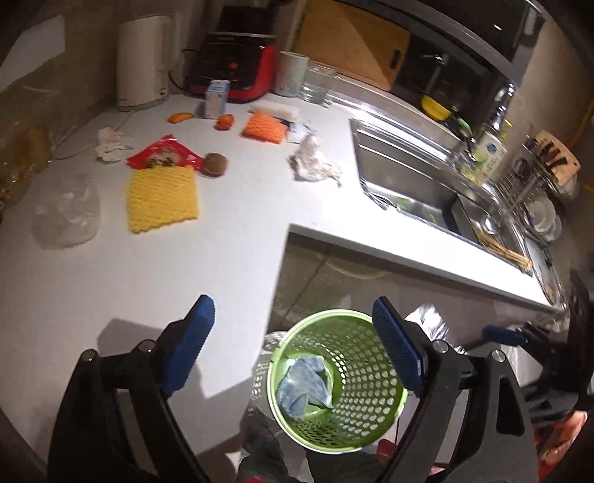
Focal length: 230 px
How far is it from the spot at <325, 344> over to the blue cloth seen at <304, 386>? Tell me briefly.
Best guess: 0.131 m.
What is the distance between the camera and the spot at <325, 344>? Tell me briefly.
0.522 m from the camera.
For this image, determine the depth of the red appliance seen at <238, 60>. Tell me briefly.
0.402 m or so.
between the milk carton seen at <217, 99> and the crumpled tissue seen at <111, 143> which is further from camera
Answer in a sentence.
I'd go with the milk carton.
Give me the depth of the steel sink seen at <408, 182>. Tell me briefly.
About 0.715 m from the camera.
